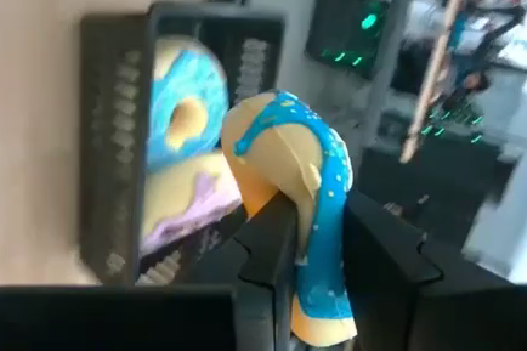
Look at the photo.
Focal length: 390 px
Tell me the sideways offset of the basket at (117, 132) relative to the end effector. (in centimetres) 8 centimetres left.
